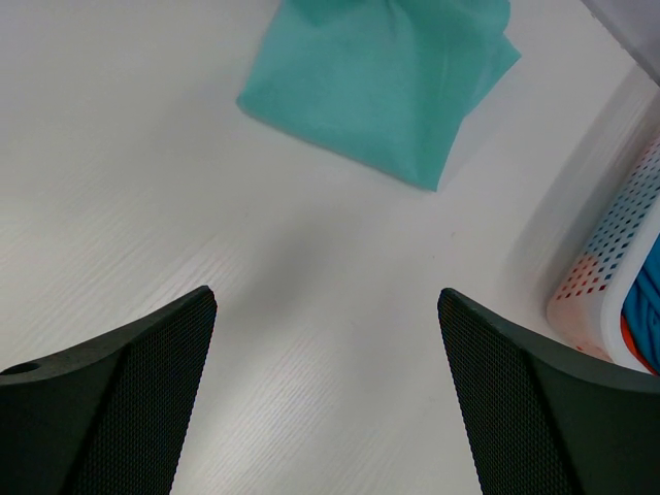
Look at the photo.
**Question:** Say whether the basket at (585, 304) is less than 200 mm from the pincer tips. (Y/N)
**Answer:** N

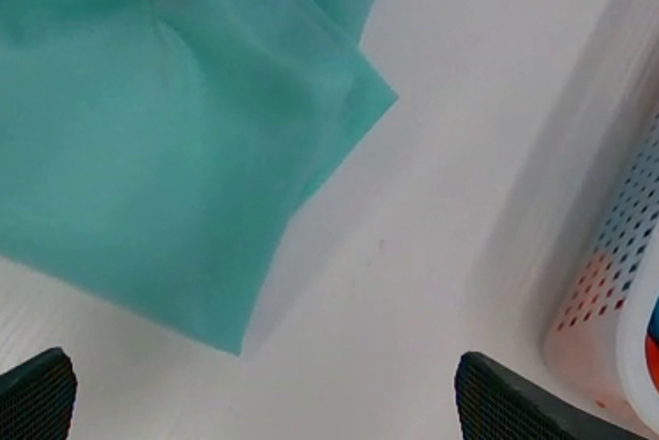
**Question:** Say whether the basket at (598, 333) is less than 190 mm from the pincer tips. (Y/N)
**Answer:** N

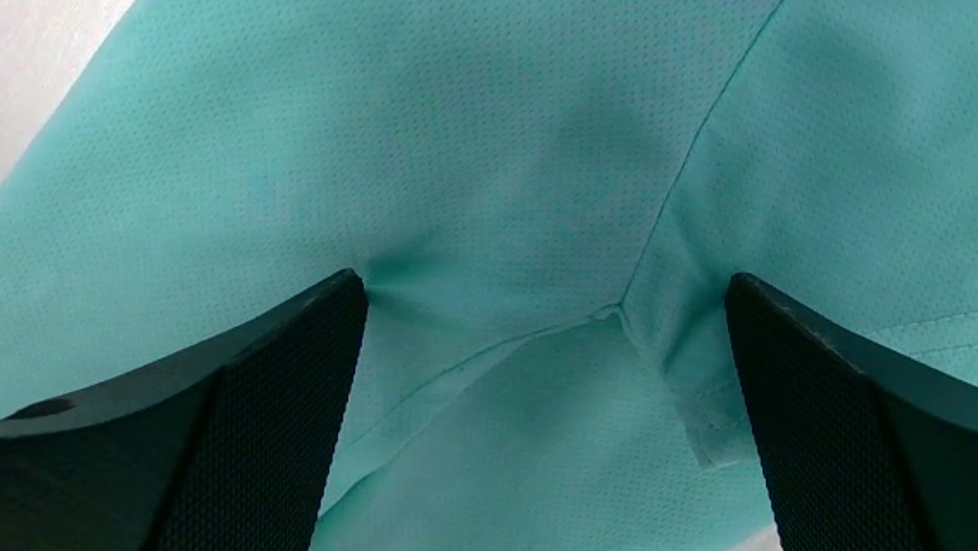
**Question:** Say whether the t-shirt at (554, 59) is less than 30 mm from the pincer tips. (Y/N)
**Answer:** N

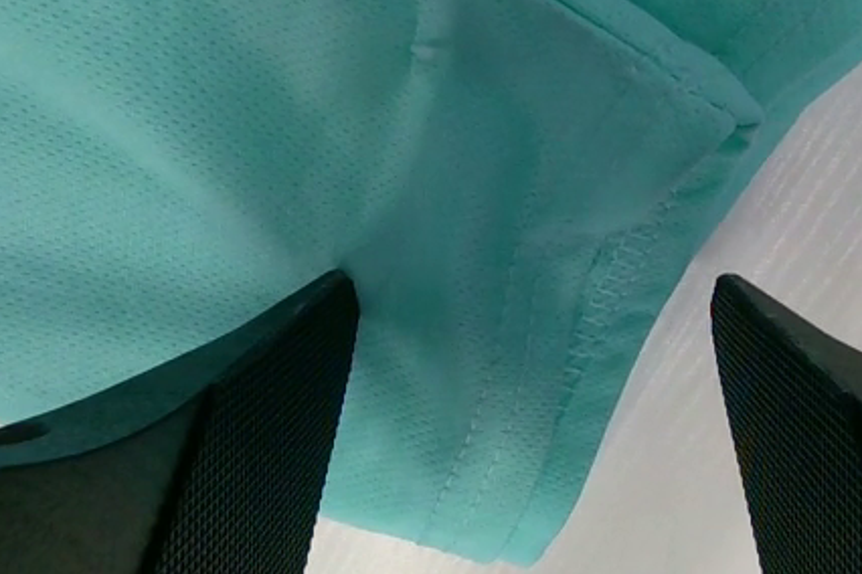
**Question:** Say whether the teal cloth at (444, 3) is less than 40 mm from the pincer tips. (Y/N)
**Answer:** N

